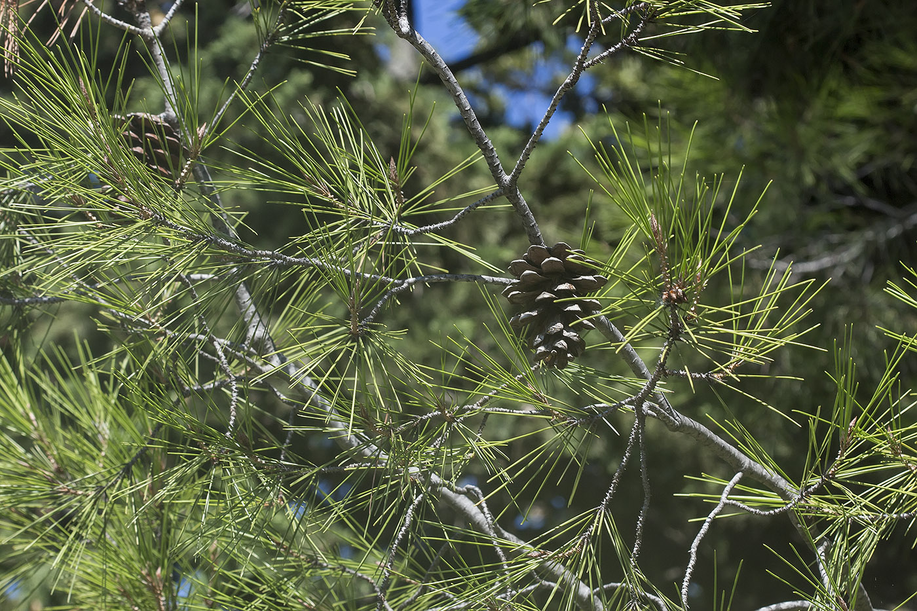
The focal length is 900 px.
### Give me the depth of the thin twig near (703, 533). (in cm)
The depth is 63.9 cm.

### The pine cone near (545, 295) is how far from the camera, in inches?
Around 23.6 in.

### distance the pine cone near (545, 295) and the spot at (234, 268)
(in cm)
Straight line: 23.9 cm.

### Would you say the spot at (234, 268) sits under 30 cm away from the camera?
No

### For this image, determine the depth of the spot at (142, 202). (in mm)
About 632 mm.

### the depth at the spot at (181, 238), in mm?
I'd estimate 646 mm.

